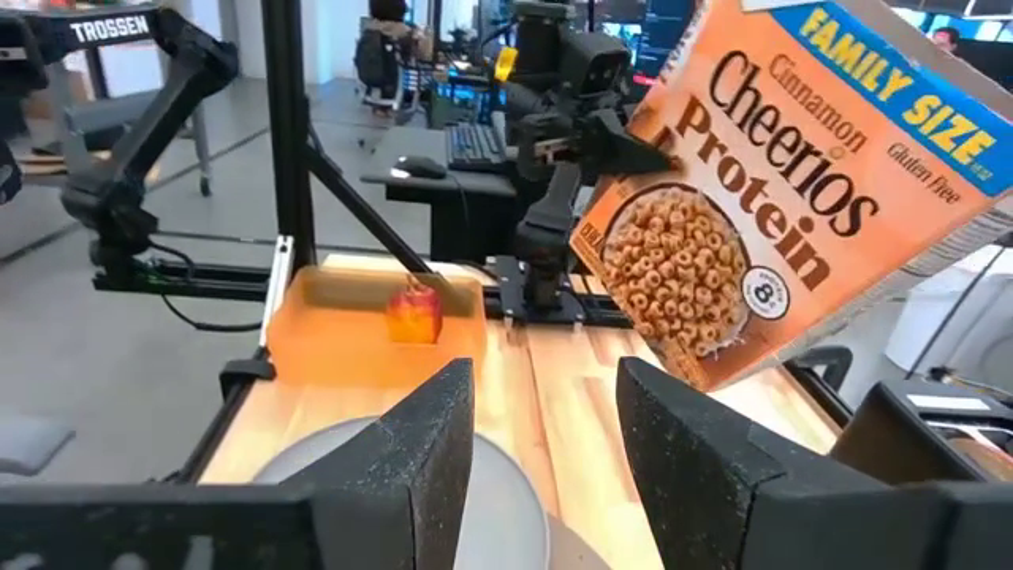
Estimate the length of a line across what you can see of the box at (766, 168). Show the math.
Physical span ~ 30.6 cm
Edge pixels: (589, 270), (957, 59)
Span in pixels = sqrt((957 - 589)**2 + (270 - 59)**2) = 424 px
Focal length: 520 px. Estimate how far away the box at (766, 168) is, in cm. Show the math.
Depth = focal length * physical span / span in pixels = 520 * 30.6 / 424 = 37.5 cm
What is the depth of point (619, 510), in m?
0.494
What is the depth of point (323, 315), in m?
0.721
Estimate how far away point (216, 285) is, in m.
0.742
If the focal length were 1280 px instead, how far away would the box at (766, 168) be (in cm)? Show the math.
Depth = focal length * physical span / span in pixels = 1280 * 30.6 / 424 = 92.4 cm
